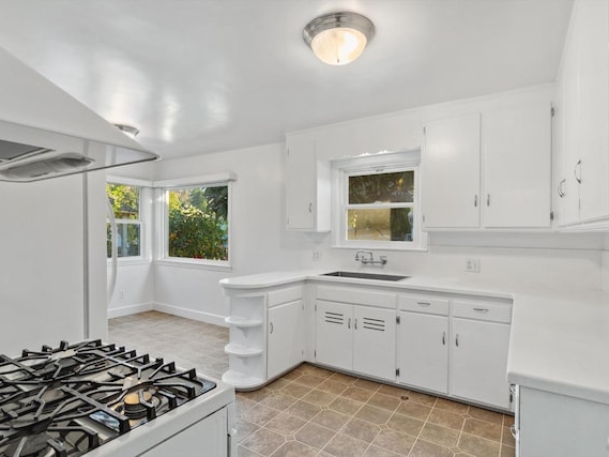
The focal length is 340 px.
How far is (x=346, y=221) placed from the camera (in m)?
3.89

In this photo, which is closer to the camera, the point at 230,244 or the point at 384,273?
the point at 384,273

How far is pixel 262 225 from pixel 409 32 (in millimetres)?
2946

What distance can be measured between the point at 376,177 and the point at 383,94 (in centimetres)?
107

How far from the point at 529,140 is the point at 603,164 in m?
1.67

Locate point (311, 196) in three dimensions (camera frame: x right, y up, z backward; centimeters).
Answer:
(8, 34, -365)

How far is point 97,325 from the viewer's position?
1871mm

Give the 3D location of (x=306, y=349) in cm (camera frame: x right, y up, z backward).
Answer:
(2, -117, -333)

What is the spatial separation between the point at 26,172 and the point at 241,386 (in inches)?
87.1

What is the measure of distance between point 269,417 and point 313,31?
97.8 inches

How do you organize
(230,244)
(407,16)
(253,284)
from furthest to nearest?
(230,244) > (253,284) > (407,16)

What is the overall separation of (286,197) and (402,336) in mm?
1903

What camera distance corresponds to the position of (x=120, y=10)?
168cm

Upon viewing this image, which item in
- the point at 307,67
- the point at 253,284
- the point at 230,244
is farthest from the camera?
the point at 230,244

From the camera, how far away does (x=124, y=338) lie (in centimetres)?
414

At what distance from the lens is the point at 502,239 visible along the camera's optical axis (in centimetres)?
292

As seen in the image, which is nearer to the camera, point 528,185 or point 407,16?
point 407,16

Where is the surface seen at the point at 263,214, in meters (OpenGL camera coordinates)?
(-0.52, 0.18, -4.40)

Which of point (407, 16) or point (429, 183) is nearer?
point (407, 16)

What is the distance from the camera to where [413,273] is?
3311 millimetres

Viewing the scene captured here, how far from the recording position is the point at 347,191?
12.7 ft

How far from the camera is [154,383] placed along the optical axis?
1035 millimetres

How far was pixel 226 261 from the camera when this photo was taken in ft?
16.0
